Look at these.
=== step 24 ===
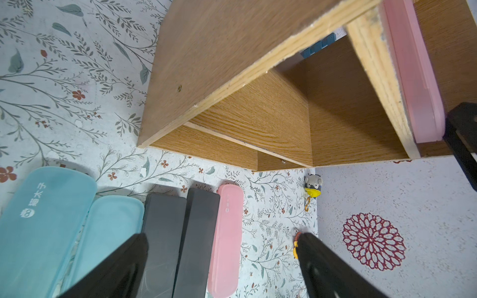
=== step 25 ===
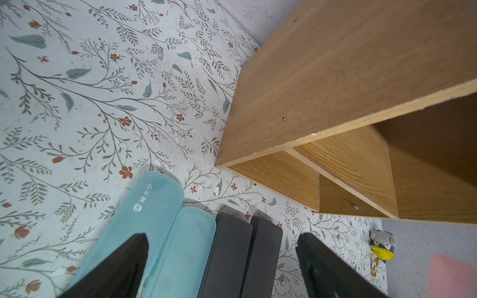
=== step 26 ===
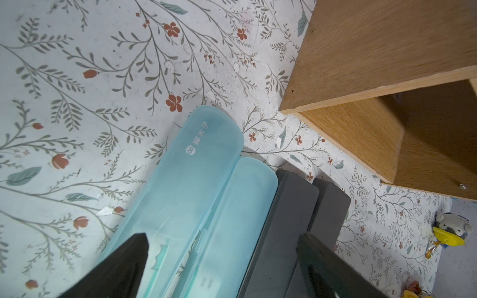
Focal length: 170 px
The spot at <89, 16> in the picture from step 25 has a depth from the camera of 274 millimetres.
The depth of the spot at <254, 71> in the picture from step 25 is 346 millimetres.
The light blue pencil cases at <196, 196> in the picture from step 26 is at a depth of 196 millimetres.
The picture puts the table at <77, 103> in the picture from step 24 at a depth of 257 millimetres.
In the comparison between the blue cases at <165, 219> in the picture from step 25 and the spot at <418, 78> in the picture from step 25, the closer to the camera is the spot at <418, 78> in the picture from step 25.
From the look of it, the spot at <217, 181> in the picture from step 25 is 329 millimetres from the camera.
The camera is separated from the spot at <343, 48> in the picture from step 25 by 169 millimetres.
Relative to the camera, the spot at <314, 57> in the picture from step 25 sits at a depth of 200 millimetres.
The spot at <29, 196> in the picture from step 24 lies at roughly 205 millimetres from the camera.
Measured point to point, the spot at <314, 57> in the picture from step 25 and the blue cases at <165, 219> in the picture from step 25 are 288 millimetres apart.
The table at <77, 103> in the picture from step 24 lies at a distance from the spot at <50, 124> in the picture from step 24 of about 45 millimetres.
